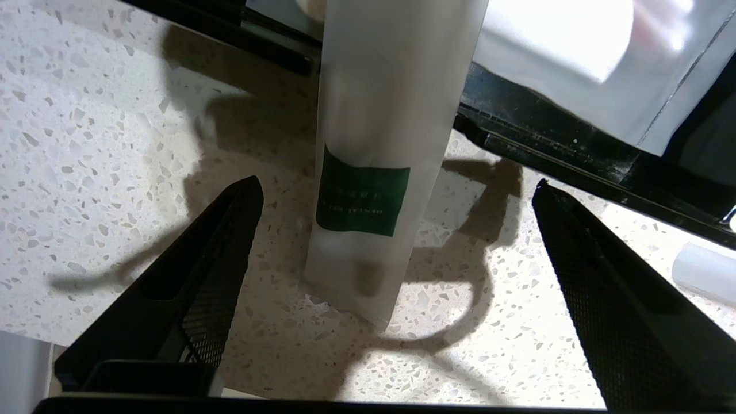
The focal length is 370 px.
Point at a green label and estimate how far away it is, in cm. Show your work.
Location: (361, 198)
Opposite edges: (319, 184), (403, 202)
Size in pixels = √((403 - 319)² + (202 - 184)²) = 86 px
Actual size ≈ 2.5 cm
Distance from the camera = focal length · actual size / size in pixels = 370 · 2.5 / 86 = 10.8 cm
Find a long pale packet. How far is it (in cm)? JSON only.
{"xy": [368, 166], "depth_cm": 9.9}
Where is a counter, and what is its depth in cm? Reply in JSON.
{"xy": [87, 143], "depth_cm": 13.8}
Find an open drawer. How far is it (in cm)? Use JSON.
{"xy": [575, 154], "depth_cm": 13.1}
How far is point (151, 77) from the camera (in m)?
0.131
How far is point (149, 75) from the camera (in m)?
0.130
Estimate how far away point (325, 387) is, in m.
0.184
